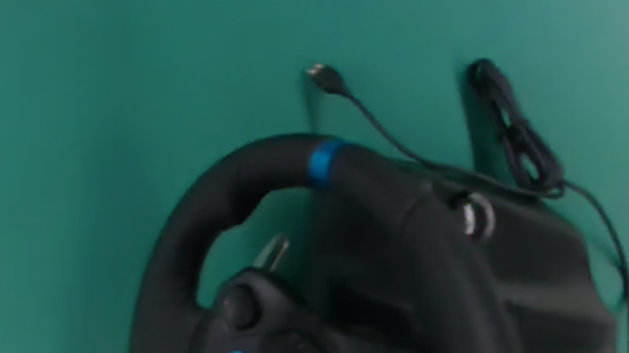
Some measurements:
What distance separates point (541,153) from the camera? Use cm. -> Around 53.8 centimeters
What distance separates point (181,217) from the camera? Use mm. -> Around 466 millimeters
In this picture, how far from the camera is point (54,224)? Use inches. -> Around 22.9 inches
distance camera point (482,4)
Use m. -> Around 0.581 meters
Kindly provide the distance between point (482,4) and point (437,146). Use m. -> Around 0.107 meters
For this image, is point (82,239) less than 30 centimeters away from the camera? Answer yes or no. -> No
